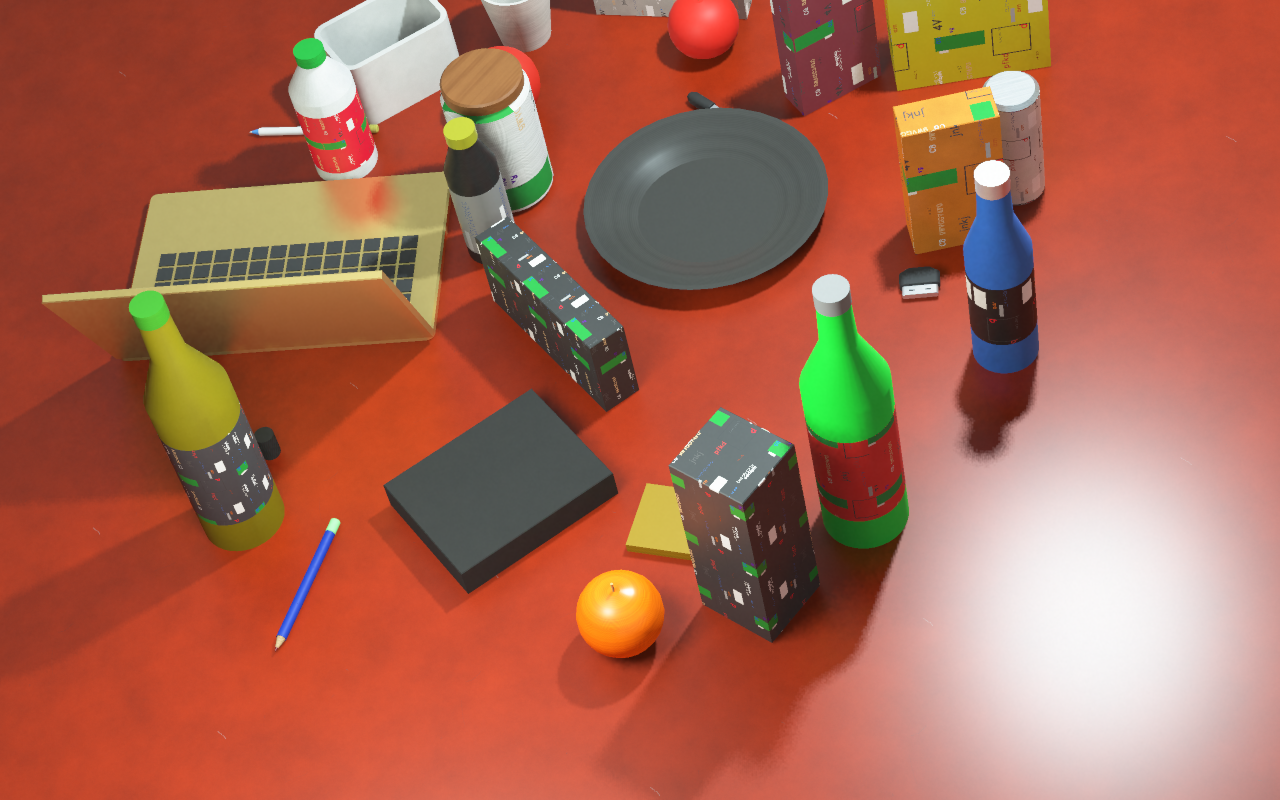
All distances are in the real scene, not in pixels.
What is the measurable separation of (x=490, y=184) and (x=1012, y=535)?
60.3cm

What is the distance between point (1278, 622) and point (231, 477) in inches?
35.63

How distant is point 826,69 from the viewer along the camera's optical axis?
103.29 inches

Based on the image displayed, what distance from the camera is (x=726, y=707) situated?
87.95 inches

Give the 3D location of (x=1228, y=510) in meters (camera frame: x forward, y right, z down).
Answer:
(2.278, 0.503, 0.094)

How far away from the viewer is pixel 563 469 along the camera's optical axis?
7.809 ft

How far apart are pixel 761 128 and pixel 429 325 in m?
0.39

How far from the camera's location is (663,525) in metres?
2.35

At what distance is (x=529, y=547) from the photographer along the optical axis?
2361 millimetres

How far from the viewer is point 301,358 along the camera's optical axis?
2556mm

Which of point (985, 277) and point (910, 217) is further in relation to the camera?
point (910, 217)

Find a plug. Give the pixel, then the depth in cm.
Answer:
(919,282), 247.8 cm

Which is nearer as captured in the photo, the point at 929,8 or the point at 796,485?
the point at 796,485

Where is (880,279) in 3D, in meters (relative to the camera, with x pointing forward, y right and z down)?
(2.503, 0.226, -0.113)

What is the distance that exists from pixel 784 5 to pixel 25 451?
83.8 centimetres

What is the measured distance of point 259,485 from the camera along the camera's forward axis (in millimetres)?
2379

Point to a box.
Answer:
(557, 313)

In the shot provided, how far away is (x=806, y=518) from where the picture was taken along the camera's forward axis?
221.8 cm

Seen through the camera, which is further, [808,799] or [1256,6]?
[1256,6]
